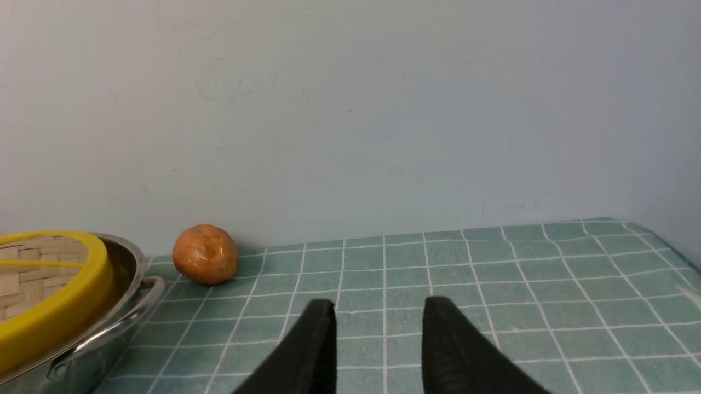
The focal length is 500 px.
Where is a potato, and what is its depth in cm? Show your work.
Position in the image: (205, 255)
Endpoints: (172, 254), (237, 254)
Apparent span = 237 − 172 = 65 px
Real span ≈ 7.2 cm
Distance = focal length × real span ÷ apparent span = 500 × 7.2 ÷ 65 = 55.4 cm
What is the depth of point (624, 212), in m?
0.59
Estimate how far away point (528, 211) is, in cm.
59.5
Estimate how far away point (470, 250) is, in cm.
55.8
